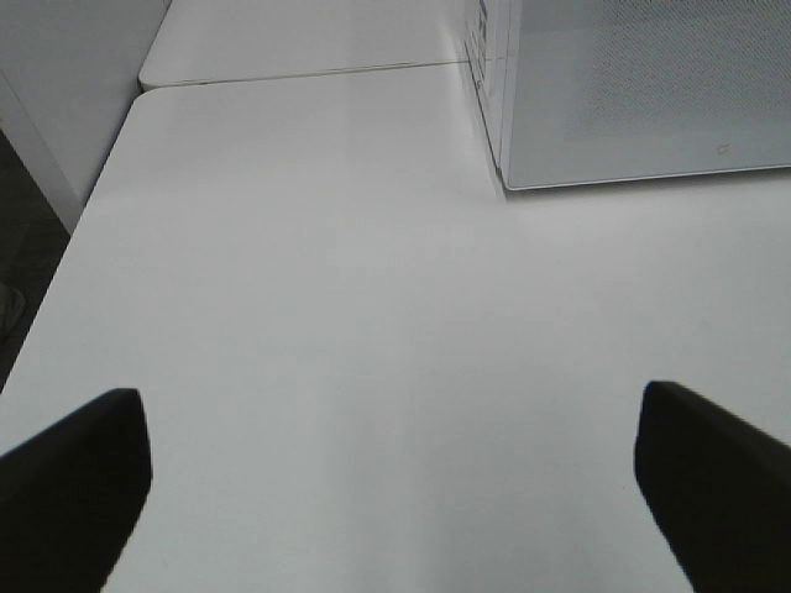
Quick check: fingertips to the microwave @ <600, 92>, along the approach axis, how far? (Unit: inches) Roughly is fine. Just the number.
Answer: 14
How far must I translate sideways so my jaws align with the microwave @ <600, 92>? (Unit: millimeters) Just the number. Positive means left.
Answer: -151
